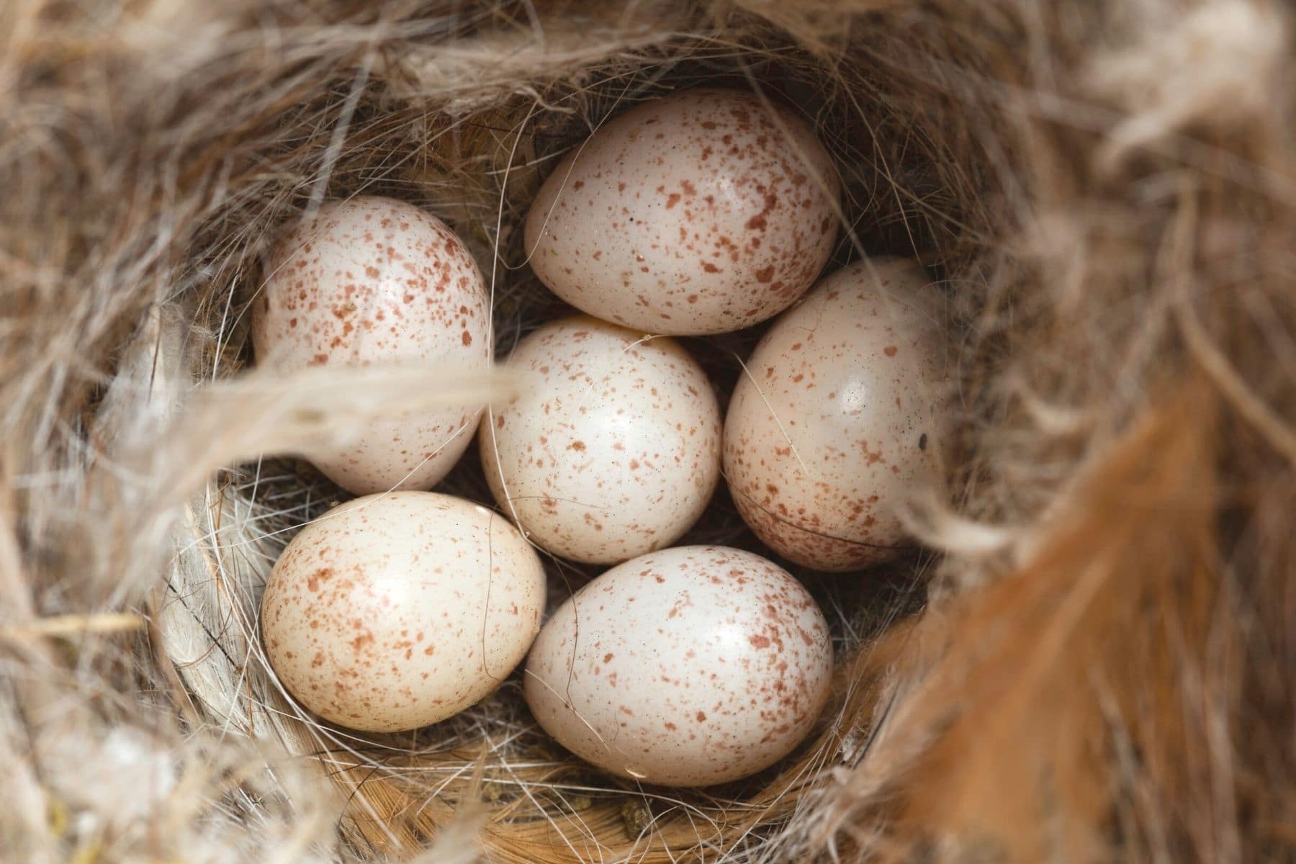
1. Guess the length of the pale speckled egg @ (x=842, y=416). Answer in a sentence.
It's 1.6 cm long.
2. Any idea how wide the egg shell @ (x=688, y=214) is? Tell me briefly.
Looks like 1.2 cm.
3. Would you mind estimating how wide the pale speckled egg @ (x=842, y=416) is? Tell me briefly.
1.0 cm or so.
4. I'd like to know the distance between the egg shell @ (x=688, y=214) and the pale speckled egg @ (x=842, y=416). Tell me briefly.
About 1.2 cm, straight-line.
